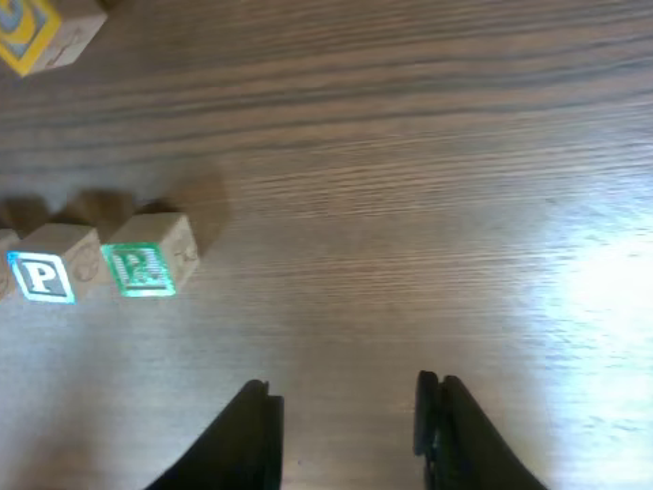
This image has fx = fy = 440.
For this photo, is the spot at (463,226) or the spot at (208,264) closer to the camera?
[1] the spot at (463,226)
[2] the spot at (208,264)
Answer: [1]
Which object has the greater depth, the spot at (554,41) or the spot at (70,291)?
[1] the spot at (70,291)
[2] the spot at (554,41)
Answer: [1]
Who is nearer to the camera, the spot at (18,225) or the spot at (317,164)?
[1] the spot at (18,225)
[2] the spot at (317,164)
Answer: [2]
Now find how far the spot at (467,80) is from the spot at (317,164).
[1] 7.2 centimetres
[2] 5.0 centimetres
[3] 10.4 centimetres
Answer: [1]
